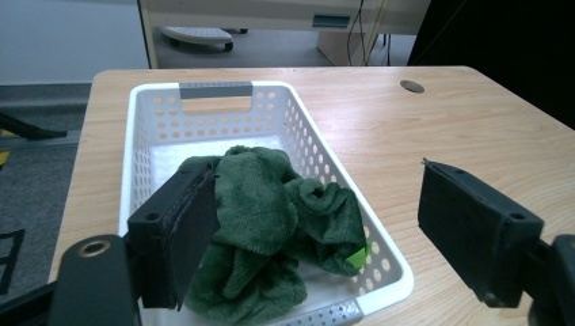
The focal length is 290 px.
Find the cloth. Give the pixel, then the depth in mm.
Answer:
(271, 219), 186 mm

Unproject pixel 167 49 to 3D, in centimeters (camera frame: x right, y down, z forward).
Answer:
(-71.2, -67.6, 175.2)

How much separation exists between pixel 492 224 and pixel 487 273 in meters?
0.013

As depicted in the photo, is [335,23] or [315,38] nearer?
[335,23]

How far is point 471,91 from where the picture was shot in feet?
1.983

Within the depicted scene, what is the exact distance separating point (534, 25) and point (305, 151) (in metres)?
1.127

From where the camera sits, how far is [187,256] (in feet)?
0.249

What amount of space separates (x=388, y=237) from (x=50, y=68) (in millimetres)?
1554

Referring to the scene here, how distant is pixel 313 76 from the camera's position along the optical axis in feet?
1.766

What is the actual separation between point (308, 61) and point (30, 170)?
1.550m

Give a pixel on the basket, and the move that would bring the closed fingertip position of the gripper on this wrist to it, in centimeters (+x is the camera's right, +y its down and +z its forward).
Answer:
[219,88], offset (-8.4, -8.7, 20.9)

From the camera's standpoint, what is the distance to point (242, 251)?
185mm

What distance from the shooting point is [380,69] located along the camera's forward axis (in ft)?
2.009

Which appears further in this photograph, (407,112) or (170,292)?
(407,112)

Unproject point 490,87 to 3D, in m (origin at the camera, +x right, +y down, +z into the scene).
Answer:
(0.447, -0.164, 0.638)

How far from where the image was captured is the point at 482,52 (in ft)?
3.767

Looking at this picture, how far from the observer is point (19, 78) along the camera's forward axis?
1.223m

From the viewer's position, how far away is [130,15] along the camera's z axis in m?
1.212

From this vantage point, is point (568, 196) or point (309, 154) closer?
point (309, 154)
